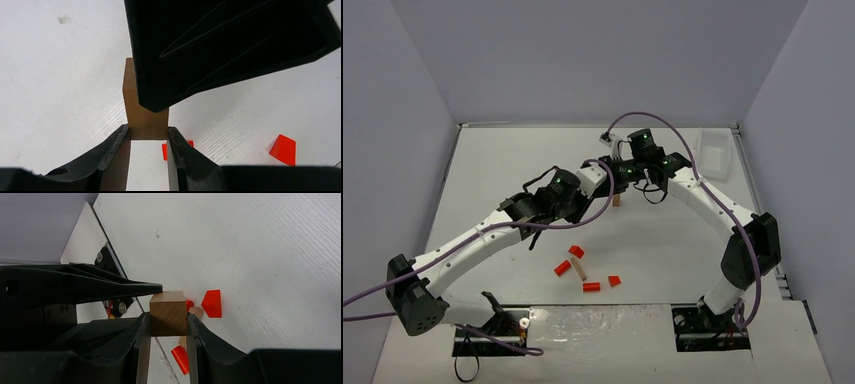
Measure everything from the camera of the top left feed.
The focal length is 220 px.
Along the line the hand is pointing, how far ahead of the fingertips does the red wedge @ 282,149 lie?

About 6.6 centimeters.

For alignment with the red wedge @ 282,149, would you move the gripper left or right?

From what I can see, right.

